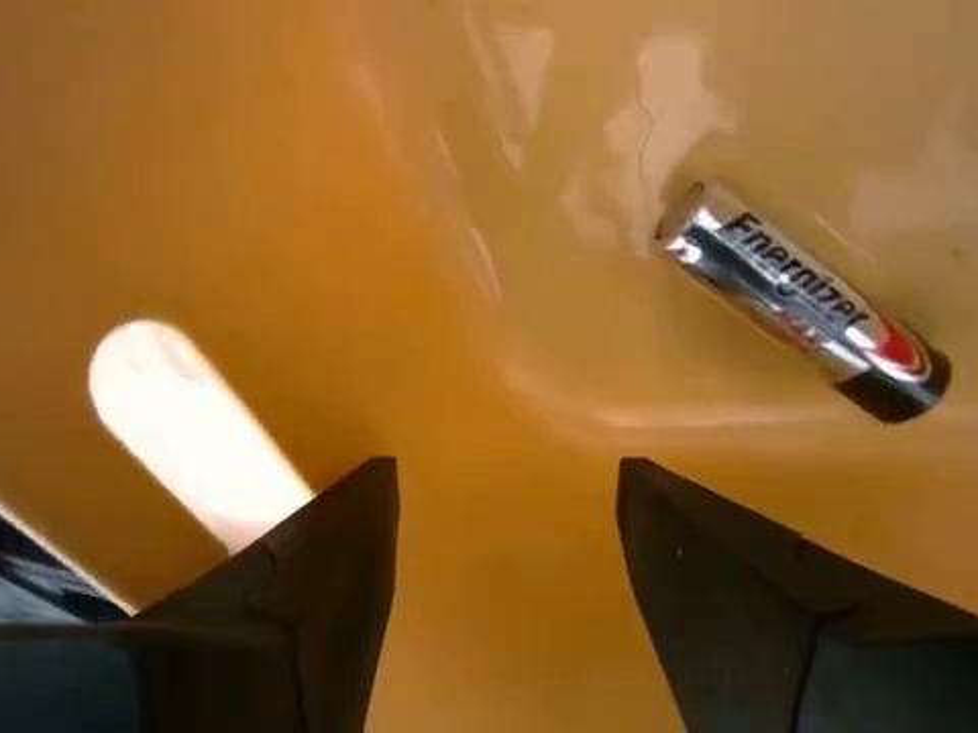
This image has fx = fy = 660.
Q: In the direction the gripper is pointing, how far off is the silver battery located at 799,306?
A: Close to 0.9 centimetres.
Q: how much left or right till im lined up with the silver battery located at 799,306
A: 4.5 centimetres right to line up with the silver battery located at 799,306.
